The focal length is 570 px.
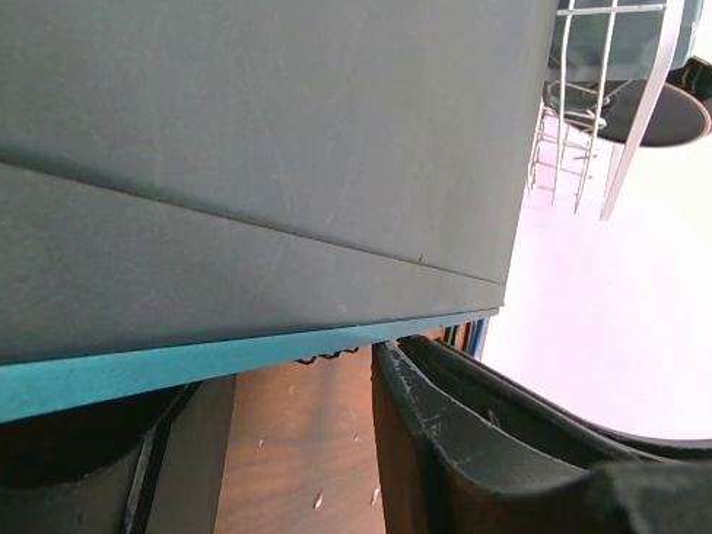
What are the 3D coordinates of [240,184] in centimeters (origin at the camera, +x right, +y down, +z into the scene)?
(-1.5, -1.1, 7.3)

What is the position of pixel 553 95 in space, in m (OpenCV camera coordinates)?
(0.153, -0.133, 0.444)

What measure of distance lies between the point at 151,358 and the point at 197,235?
0.015 m

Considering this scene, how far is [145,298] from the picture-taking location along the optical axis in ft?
0.198

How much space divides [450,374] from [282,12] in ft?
0.456

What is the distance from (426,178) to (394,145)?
0.029 m

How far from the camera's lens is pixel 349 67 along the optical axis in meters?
0.097

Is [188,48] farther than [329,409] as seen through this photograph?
No

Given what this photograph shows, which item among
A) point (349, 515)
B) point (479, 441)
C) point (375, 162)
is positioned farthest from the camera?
point (349, 515)

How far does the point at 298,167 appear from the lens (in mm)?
86

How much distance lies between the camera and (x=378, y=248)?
0.412ft

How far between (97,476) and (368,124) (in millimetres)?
75

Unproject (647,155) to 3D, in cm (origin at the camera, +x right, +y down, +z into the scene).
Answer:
(38.9, -14.9, 76.9)

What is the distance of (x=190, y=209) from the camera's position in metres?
0.065

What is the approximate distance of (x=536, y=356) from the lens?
76.8 centimetres

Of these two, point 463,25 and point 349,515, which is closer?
point 463,25

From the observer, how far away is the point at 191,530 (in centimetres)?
9.9

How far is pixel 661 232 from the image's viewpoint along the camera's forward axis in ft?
2.438

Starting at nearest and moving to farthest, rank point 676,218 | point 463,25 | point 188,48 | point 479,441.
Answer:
point 188,48, point 479,441, point 463,25, point 676,218

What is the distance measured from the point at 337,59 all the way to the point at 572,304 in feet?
2.415

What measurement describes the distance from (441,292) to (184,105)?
13.8cm

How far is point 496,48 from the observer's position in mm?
202
